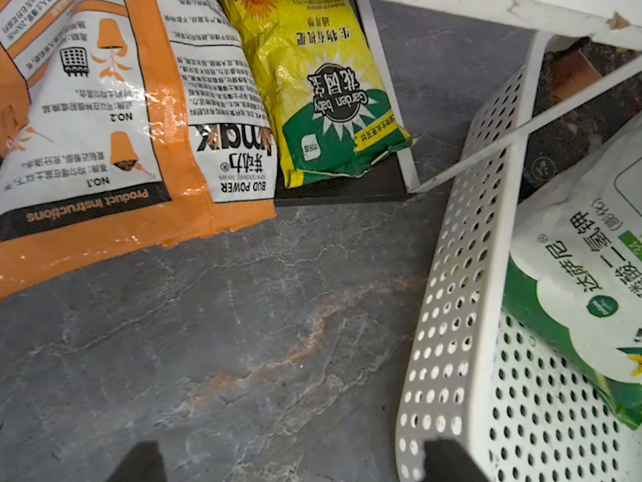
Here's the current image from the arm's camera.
Find out if the spot at (218, 444) is farther than 400 millimetres from the camera
Options: Yes | No
No
Report the depth value at the spot at (167, 186).
Options: 322 millimetres | 193 millimetres
193 millimetres
How far off is the spot at (626, 342) from whoever took this picture?
Options: 472 millimetres | 215 millimetres | 700 millimetres | 318 millimetres
318 millimetres
Give me the range from the camera to the spot at (347, 276).
Options: 304 millimetres | 564 millimetres
304 millimetres
Tell me the distance between the camera and the spot at (95, 371).
Options: 94 millimetres | 223 millimetres | 145 millimetres
223 millimetres
Distance of the spot at (27, 21) from the lens?
Options: 405 millimetres | 186 millimetres | 86 millimetres
186 millimetres
